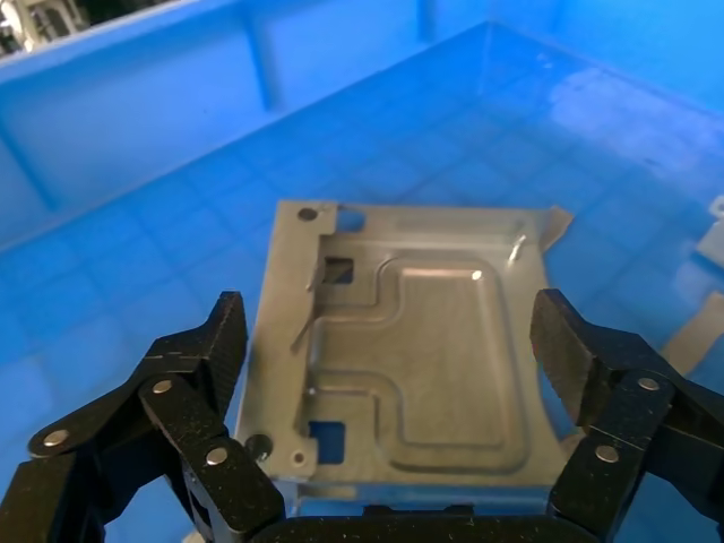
| the point at (508, 179) or the point at (379, 235) farther away | point at (508, 179) |
| distance from camera to the point at (424, 224) (cm) | 26.3 |
| the point at (517, 239) depth estimate (cm) | 26.4 |
| the point at (266, 220) distance from viewpoint (cm) | 32.6 |
| lens-to-point at (201, 210) distance (cm) | 33.2 |
| sensor-to-point at (243, 225) distance (cm) | 32.2 |
